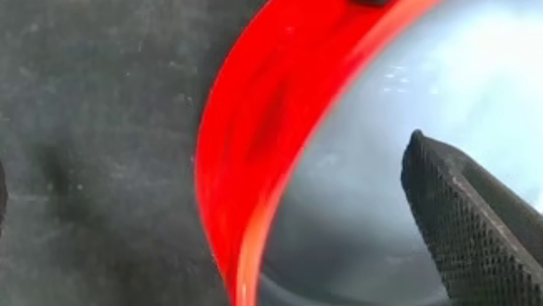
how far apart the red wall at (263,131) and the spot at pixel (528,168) 12.7 cm
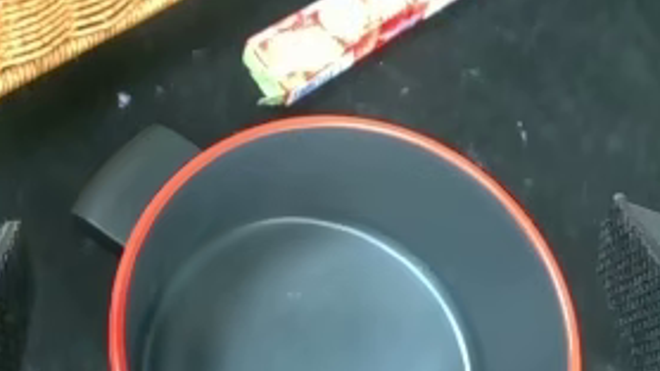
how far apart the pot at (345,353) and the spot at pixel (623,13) 23.5 cm
